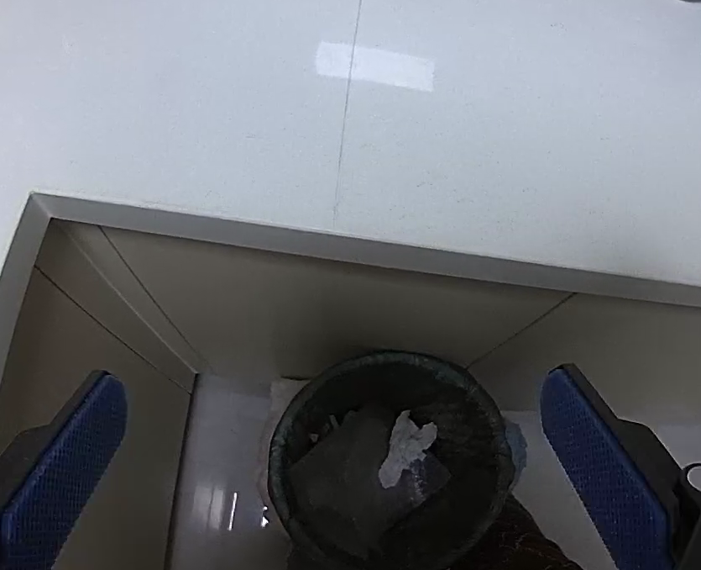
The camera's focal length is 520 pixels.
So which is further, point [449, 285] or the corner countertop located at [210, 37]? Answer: Farther: point [449, 285]
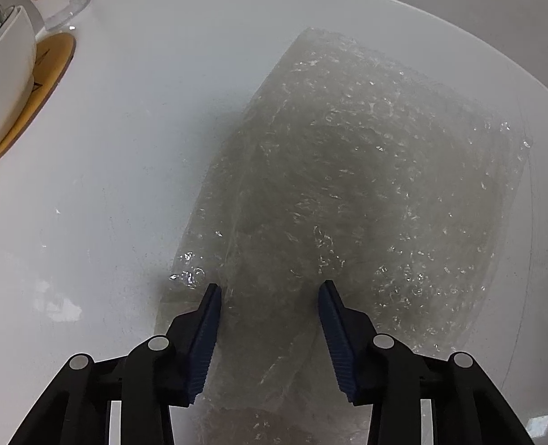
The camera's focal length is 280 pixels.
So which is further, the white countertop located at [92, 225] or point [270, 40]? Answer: Farther: point [270, 40]
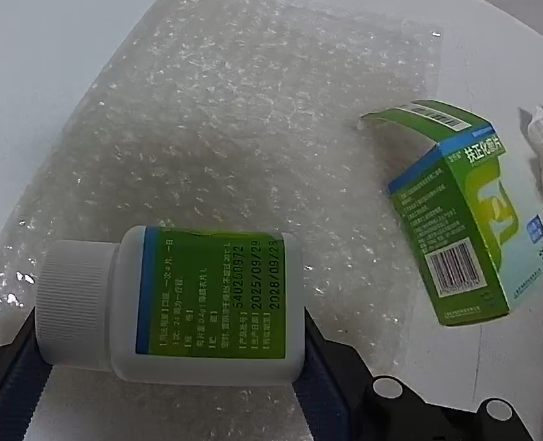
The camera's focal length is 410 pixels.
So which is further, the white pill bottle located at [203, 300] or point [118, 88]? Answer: Farther: point [118, 88]
